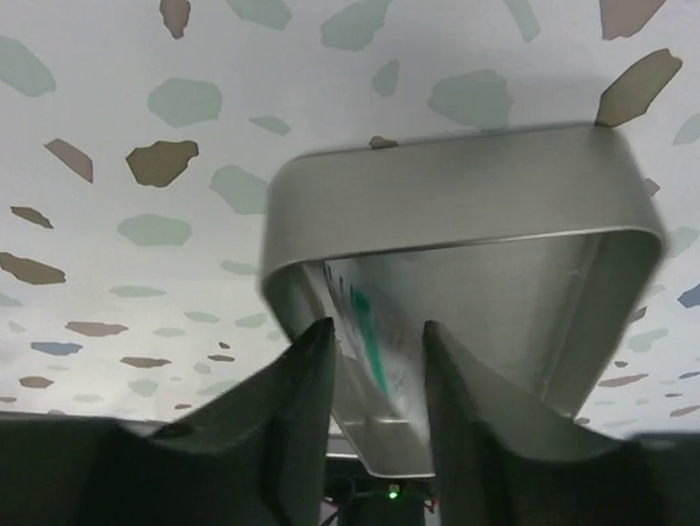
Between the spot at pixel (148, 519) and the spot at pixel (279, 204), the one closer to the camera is the spot at pixel (148, 519).
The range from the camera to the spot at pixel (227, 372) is 23cm.
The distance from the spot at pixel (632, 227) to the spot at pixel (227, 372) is 18cm.
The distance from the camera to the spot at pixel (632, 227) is 10cm.
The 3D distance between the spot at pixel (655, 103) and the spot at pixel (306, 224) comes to 8cm.
